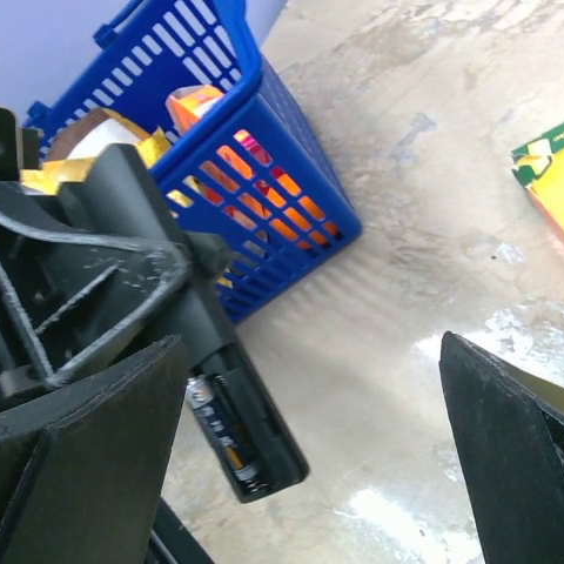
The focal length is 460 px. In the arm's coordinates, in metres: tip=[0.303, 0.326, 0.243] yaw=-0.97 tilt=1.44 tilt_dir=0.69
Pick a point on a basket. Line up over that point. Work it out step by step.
Basket: at (283, 176)
Where the gripper would land: (503, 455)
Offset right in the picture ≈ -0.092 m
Offset up in the picture ≈ 0.196 m
Picture right, in the arm's axes = (cos(yaw), sin(yaw)) = (cos(-0.97), sin(-0.97)) = (0.565, -0.825)
Picture up, in the arm's axes = (-sin(yaw), cos(yaw)) = (0.825, 0.565)
Move = offset right · picture right + offset up · picture up = -0.092 · (0.565, -0.825) + 0.196 · (0.825, 0.565) = (0.110, 0.187) m
Goal = tip + move = (0.303, 0.326) + (0.110, 0.187) = (0.413, 0.513) m
Length of the move = √(0.110² + 0.187²) = 0.217 m
Lined up to begin with (within 0.02 m)? 0.217 ≥ 0.02, so no
